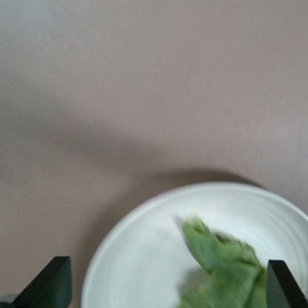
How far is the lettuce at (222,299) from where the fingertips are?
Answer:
4.7 inches
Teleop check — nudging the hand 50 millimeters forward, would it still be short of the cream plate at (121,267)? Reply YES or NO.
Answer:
YES
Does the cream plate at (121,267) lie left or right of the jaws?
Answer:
left
